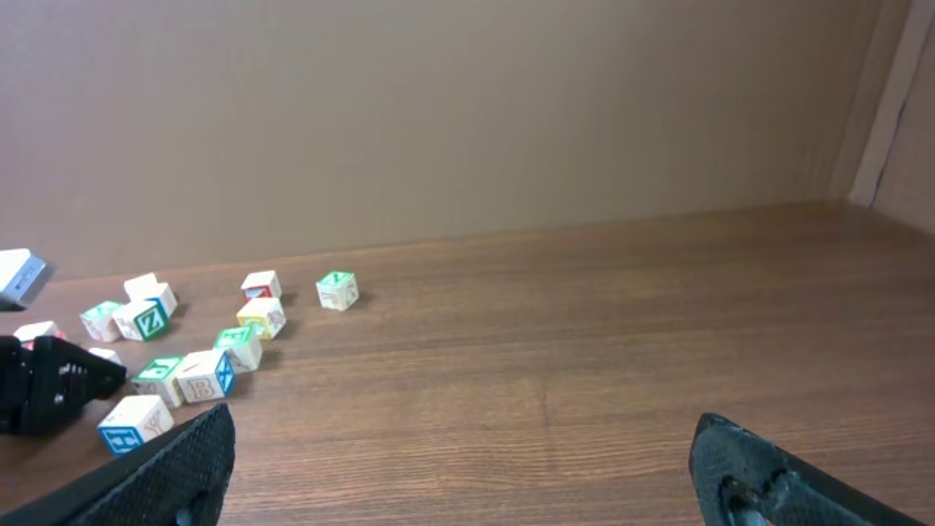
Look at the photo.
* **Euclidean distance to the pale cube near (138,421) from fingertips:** 13.2 in
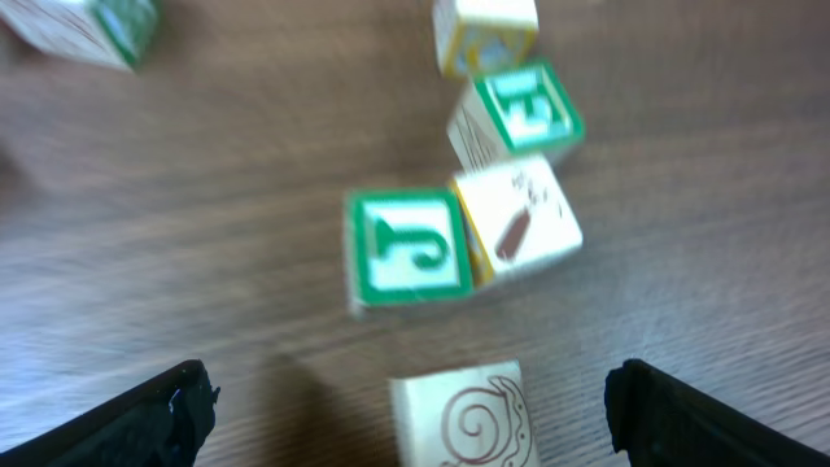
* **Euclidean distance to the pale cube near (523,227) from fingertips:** 2.0 in
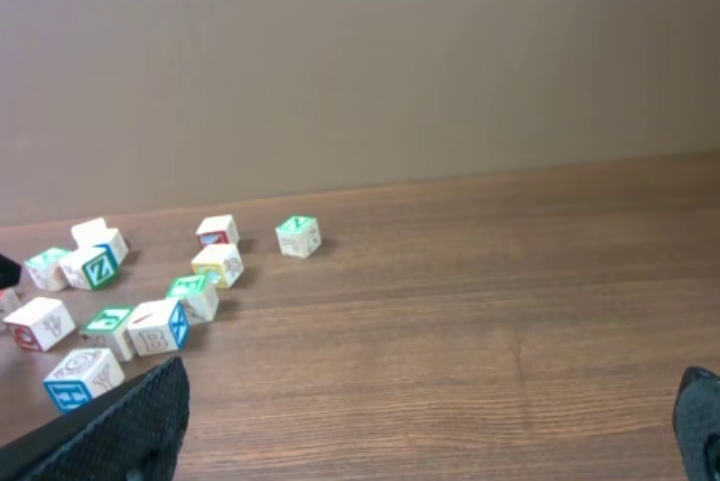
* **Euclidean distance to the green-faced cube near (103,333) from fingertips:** 14.6 in
